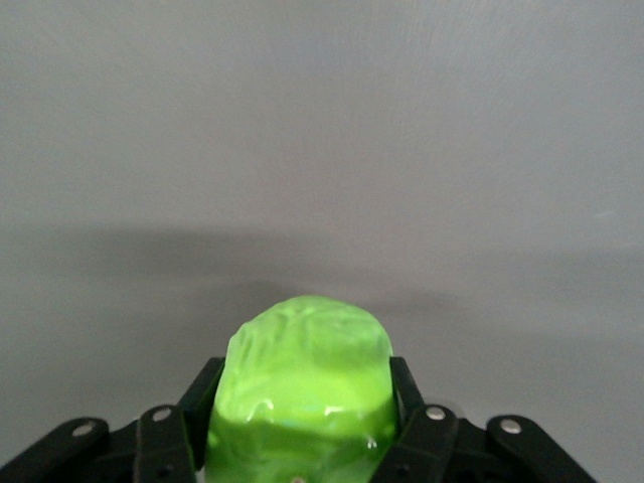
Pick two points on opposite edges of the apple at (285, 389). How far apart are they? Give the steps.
True size: about 5.8 cm
Endpoints: (217, 389), (392, 389)
Apparent size = 392 - 217 = 175 px
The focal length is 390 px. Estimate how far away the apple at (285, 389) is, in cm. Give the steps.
Distance = focal length * true size / apparent size = 390 * 5.8 / 175 = 12.9 cm
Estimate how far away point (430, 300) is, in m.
0.253
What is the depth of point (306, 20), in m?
0.211
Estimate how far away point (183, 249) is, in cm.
24.6
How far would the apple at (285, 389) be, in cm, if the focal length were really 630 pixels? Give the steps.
Distance = focal length * true size / apparent size = 630 * 5.8 / 175 = 20.9 cm
